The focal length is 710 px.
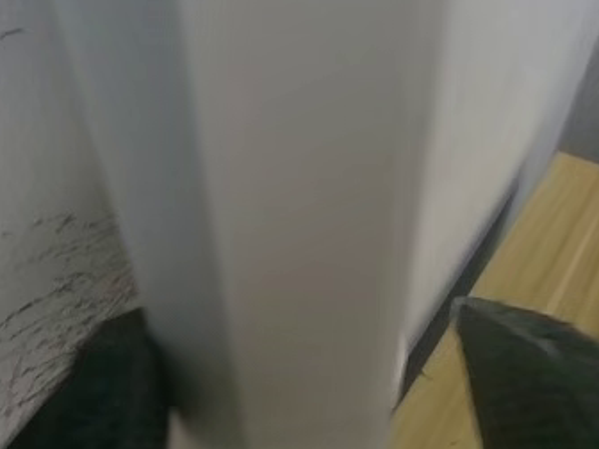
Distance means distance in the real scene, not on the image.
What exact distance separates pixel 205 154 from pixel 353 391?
33 millimetres

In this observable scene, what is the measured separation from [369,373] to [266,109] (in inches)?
1.30

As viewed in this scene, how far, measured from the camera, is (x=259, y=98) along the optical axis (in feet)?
0.202

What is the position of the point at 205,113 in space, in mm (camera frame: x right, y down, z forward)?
(-8, -10, 64)

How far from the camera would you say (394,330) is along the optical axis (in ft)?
0.253

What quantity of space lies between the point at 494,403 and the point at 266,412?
2.8cm

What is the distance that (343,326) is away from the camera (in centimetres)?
7.4

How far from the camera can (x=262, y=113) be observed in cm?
6.2

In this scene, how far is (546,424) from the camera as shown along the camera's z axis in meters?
0.073

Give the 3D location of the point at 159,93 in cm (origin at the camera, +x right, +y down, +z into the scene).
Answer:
(-1.3, -1.2, 6.5)

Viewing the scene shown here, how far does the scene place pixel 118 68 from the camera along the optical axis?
6.6 centimetres

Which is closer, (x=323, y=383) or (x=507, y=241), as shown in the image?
(x=323, y=383)

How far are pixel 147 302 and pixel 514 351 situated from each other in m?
0.043

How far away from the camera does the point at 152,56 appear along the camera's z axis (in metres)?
0.062

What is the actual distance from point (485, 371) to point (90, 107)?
57 millimetres

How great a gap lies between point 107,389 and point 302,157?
0.031 metres

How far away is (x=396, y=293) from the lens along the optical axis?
2.93 inches

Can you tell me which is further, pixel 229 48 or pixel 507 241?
pixel 507 241

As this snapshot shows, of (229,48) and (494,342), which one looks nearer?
(229,48)

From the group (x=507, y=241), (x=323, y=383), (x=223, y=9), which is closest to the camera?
(x=223, y=9)

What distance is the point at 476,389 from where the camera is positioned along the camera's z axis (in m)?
0.094

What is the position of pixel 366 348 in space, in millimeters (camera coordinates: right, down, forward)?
(7, 13, 76)

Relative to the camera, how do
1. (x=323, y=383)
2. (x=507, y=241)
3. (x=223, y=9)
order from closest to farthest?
(x=223, y=9), (x=323, y=383), (x=507, y=241)
